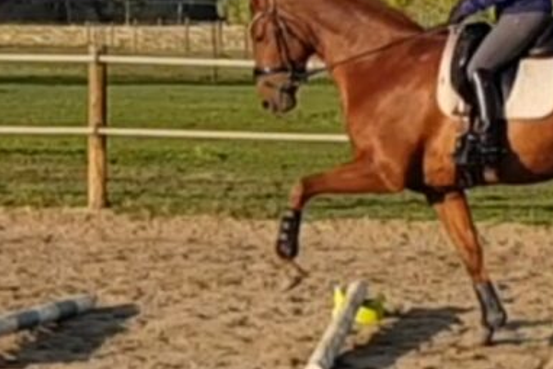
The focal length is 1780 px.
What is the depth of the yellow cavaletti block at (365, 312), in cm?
943.0
